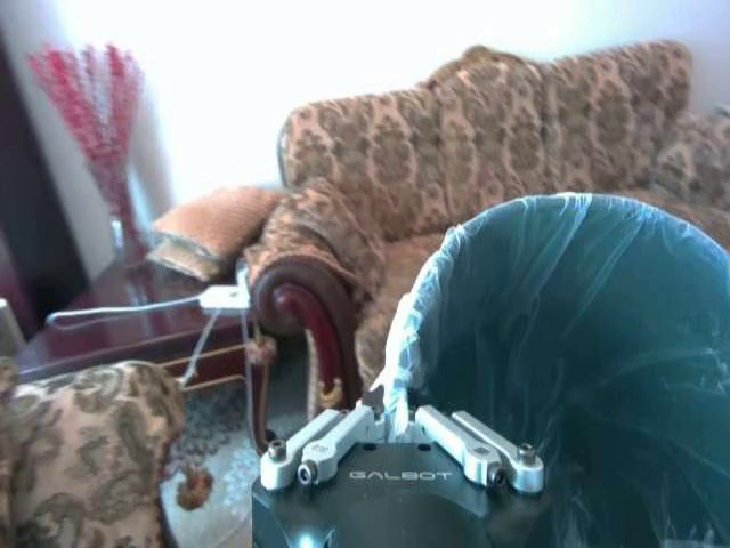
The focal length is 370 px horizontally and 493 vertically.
> How much further away from here is the surface at x=189, y=233 than the surface at x=246, y=344, in centimeters? Round it. Say it as you would aloud.
Twenty-two centimetres
> Of the surface at x=645, y=131 and the surface at x=262, y=372, which sits deeper in the scene?
The surface at x=645, y=131
> From where this photo was taken, how far away is the surface at x=410, y=167, in centimeters? Round it. Say it as you would aloud.
One hundred seventy-six centimetres
> What's the camera's distance to the surface at x=471, y=316, in centimeters? Round it. Say it as you would aloud.
Twenty-six centimetres
> Find the depth of the surface at x=505, y=53. Answer in centimeters. Round it. Say it as you would aloud.
One hundred ninety-five centimetres
